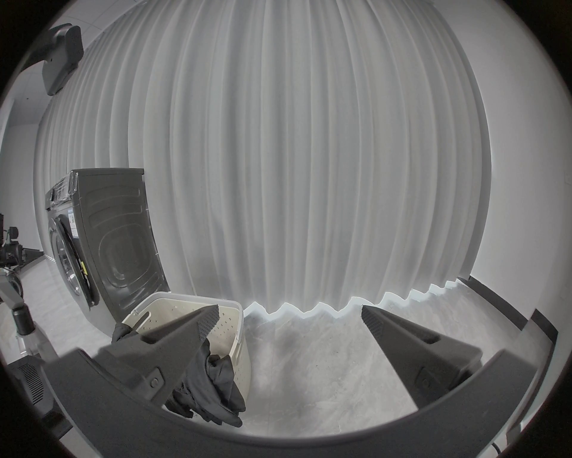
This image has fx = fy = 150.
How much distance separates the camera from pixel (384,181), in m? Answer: 0.648 metres
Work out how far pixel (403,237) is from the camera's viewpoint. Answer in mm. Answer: 701 millimetres
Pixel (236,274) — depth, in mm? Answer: 739 millimetres
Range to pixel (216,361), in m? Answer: 0.245 metres
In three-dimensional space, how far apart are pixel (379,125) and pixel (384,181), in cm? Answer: 27.1 centimetres
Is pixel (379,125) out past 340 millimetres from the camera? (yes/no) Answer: yes
